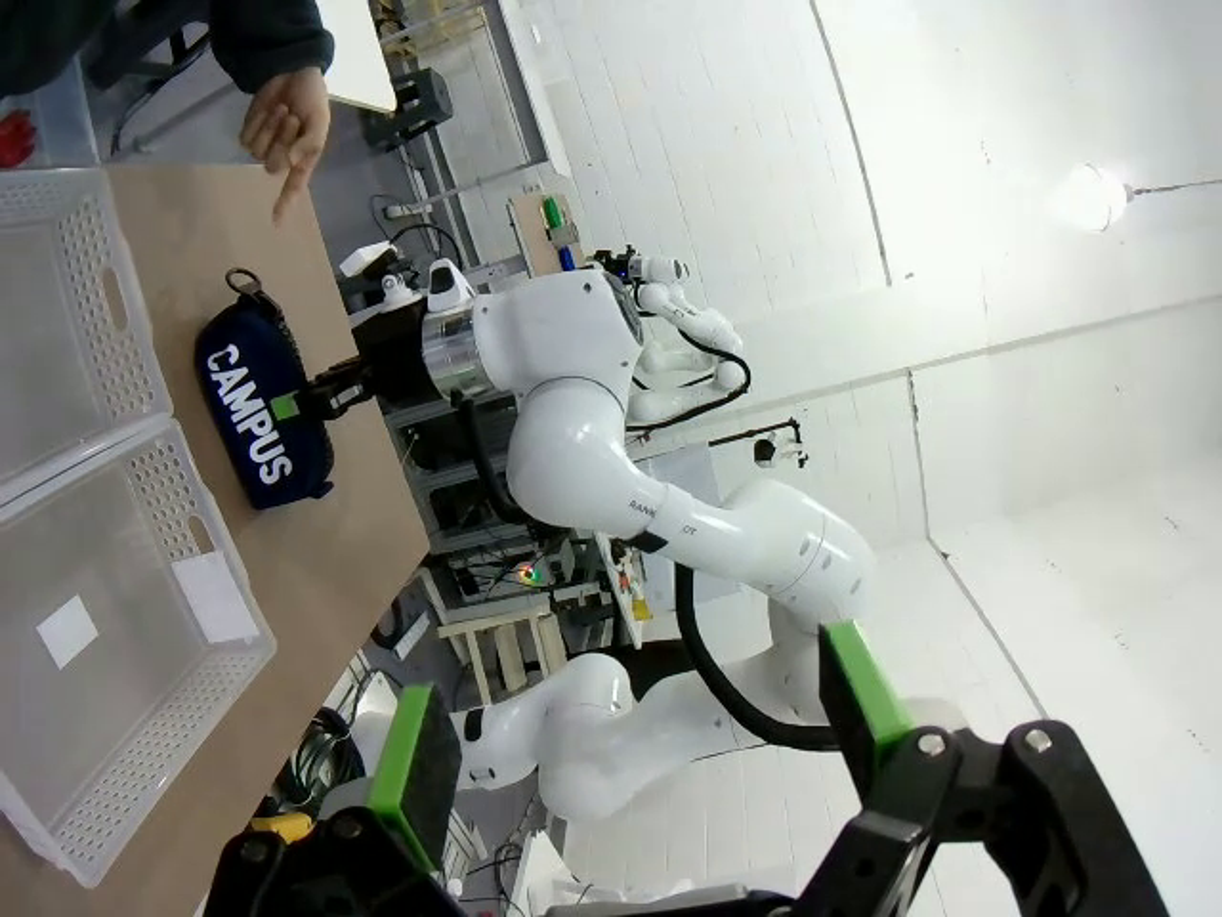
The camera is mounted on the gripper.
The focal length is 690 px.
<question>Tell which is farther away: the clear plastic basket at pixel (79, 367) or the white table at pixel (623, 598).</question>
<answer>white table</answer>
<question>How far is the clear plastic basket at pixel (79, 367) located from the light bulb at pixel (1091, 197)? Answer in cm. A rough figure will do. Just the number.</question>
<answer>360</answer>
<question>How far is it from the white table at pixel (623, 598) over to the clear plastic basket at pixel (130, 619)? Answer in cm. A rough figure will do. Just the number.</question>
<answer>223</answer>
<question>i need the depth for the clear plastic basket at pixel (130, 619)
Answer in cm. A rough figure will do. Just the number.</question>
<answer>45</answer>
